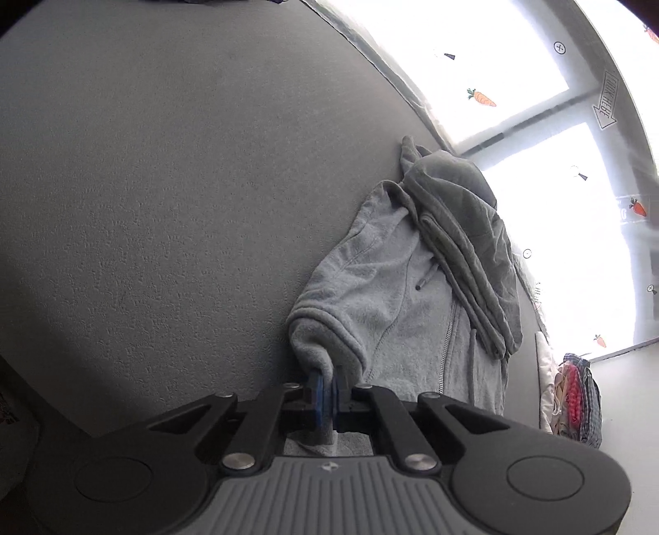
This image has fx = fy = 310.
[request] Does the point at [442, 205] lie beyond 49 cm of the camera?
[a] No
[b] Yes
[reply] [a]
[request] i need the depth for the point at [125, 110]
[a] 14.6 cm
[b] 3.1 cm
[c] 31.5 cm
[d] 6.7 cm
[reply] [a]
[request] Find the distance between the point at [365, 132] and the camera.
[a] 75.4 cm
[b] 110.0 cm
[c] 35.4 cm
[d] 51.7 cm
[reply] [c]
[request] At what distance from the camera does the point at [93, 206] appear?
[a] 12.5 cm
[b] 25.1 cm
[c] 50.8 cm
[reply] [a]
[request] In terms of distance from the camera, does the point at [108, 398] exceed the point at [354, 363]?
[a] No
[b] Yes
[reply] [a]
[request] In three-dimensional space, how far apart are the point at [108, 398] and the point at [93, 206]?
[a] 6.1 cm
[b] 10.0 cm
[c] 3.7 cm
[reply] [b]
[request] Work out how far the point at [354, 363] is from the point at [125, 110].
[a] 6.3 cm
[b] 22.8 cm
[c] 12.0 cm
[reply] [b]
